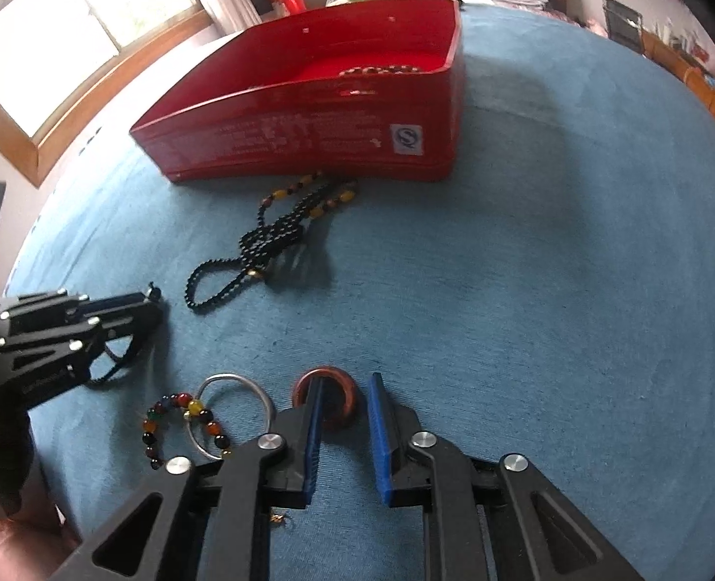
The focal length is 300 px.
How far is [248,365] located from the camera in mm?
136

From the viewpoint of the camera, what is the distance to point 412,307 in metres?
0.133

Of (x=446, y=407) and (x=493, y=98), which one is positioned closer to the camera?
(x=446, y=407)

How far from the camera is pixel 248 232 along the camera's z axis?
6.19 inches

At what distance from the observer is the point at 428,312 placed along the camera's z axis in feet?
0.427

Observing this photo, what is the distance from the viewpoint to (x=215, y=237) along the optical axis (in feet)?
0.582

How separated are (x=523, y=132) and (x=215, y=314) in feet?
0.753

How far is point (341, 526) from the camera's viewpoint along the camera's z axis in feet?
0.323

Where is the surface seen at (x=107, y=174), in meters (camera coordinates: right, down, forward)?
(-0.351, -0.174, 0.299)

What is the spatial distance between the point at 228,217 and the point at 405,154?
0.117m

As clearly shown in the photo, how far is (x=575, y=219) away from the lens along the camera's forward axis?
13.3 cm

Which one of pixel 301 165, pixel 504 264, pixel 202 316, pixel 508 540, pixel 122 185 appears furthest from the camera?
pixel 122 185

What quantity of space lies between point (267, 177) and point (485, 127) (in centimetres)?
15.4

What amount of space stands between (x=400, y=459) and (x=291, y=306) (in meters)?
0.095

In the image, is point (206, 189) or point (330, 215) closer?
point (330, 215)

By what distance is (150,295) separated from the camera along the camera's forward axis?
6.28 inches

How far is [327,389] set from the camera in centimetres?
12.2

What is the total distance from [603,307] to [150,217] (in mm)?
319

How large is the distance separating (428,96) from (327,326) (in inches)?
4.52

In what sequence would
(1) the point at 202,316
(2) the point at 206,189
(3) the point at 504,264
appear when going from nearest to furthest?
1. (3) the point at 504,264
2. (1) the point at 202,316
3. (2) the point at 206,189

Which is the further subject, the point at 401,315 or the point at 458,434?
the point at 401,315

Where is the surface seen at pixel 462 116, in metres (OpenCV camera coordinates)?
(0.076, -0.125, 0.183)

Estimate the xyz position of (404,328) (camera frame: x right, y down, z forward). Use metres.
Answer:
(0.020, 0.016, 0.129)
